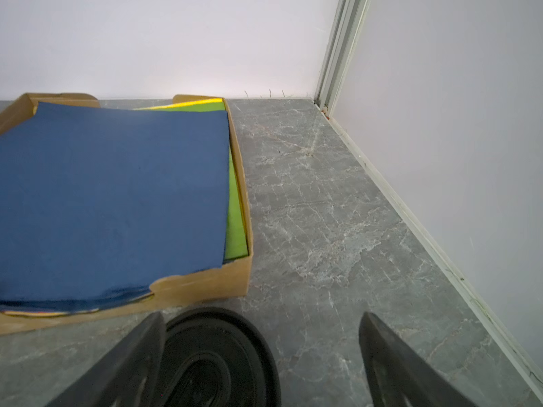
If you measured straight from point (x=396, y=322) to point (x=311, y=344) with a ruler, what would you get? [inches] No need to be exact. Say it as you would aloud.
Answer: Three inches.
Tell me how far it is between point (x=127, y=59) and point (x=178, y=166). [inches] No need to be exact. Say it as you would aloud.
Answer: Eleven inches.
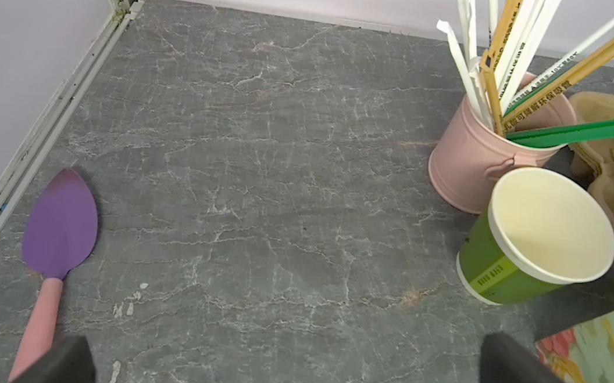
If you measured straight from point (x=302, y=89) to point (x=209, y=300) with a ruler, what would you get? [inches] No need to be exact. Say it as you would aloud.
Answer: Eleven inches.
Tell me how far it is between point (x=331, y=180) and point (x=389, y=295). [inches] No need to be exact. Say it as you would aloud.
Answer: Five inches.
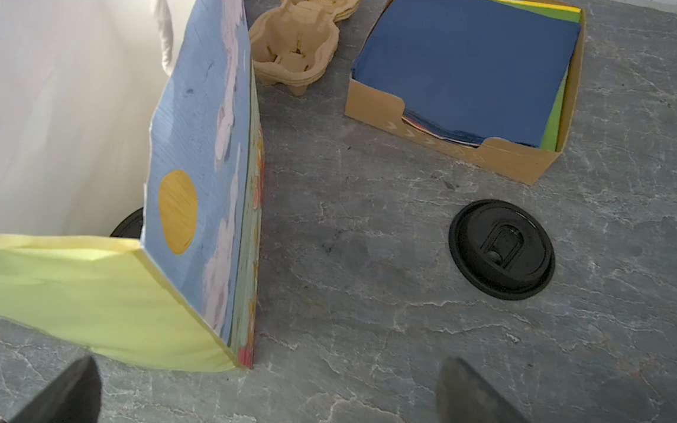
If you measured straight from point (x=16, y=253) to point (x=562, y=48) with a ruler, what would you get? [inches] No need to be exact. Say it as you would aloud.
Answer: Twenty-one inches.
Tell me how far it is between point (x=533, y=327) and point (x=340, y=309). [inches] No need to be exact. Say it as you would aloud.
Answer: Six inches.
